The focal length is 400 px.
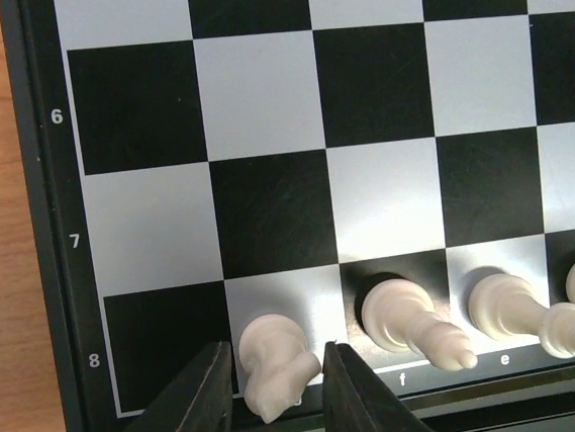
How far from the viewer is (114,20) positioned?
3.89 inches

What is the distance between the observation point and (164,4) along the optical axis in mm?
100

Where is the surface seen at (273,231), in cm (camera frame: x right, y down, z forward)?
(-0.4, 0.4, 10.6)

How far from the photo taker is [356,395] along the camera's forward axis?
0.07 m

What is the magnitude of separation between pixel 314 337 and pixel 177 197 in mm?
53

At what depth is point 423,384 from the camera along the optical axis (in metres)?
0.11

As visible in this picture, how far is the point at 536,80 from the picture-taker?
11.6 cm

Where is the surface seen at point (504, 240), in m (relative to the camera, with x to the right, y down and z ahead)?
(0.063, 0.007, 0.116)

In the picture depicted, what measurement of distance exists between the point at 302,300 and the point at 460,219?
0.166 feet

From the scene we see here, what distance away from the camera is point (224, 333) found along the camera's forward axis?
10.5 cm

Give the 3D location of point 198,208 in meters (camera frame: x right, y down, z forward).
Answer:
(-0.023, -0.002, 0.103)

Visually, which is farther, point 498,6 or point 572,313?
point 498,6

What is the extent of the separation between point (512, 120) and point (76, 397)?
5.59 inches

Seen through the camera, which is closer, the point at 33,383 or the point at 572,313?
the point at 572,313

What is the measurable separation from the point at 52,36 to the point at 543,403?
186 mm

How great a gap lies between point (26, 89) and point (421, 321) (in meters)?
0.11

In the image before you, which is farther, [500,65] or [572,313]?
[500,65]

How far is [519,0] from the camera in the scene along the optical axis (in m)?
0.11

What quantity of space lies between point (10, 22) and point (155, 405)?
97 mm

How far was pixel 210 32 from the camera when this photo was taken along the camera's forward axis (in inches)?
4.03

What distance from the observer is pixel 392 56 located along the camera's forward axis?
0.358 ft
